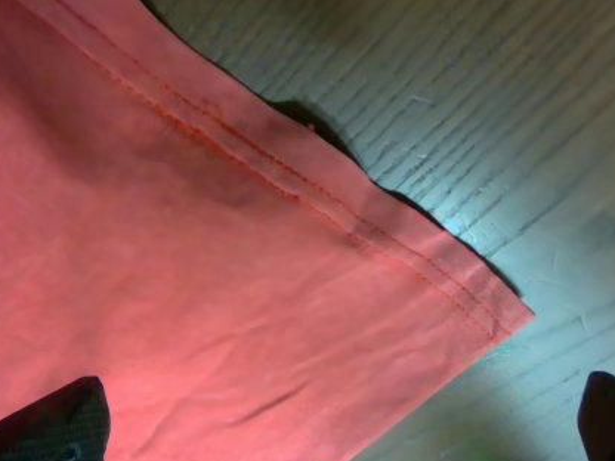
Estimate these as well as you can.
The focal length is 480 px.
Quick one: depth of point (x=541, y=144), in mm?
151 mm

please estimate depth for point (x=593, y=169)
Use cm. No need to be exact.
16 cm

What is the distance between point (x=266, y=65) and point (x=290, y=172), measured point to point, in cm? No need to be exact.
3 cm

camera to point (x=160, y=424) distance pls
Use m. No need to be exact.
0.20 m

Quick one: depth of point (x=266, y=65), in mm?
132 mm

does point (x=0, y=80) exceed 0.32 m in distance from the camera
no

